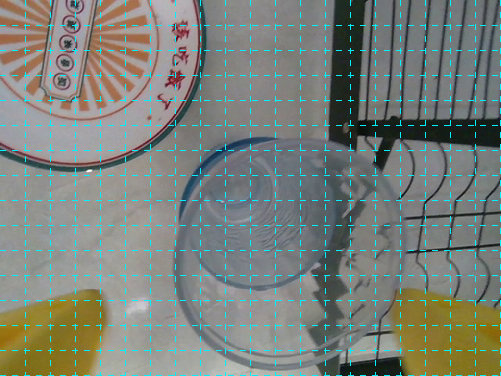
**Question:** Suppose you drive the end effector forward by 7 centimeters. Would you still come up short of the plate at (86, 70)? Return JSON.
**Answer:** {"estimate": true}

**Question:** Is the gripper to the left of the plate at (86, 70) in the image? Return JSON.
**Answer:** {"estimate": false}

